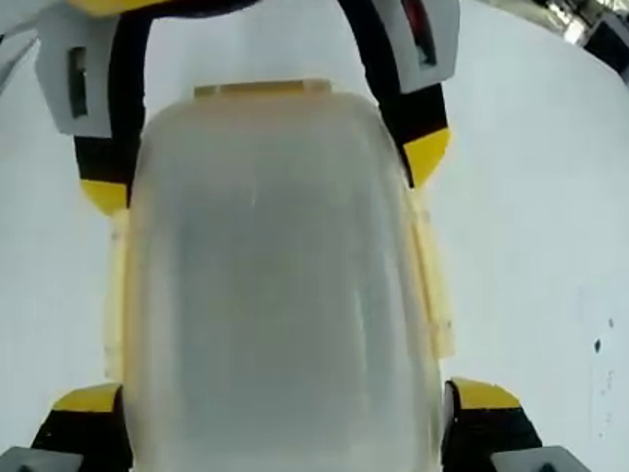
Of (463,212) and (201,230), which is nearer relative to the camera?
(201,230)

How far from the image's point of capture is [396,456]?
0.333 feet

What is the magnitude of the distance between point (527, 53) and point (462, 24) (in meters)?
0.117

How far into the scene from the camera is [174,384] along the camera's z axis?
10.0 centimetres

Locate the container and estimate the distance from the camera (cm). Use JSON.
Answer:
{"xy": [271, 316], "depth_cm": 11.7}

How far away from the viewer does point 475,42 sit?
0.299m

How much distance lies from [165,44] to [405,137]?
10.62 inches

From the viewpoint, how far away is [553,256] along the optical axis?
0.672 feet

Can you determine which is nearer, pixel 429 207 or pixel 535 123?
pixel 429 207

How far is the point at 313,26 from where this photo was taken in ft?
0.869

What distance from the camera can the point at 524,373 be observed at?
0.558ft

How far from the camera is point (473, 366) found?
0.557 feet

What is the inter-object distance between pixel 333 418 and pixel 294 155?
0.111 meters

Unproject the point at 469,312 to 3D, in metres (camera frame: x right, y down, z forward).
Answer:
(0.100, 0.048, 0.182)

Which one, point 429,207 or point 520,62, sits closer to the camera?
point 429,207

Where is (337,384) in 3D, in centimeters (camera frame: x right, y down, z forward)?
(1.0, 5.6, 11.1)

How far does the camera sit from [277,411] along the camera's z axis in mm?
104

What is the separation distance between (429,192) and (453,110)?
0.096 meters
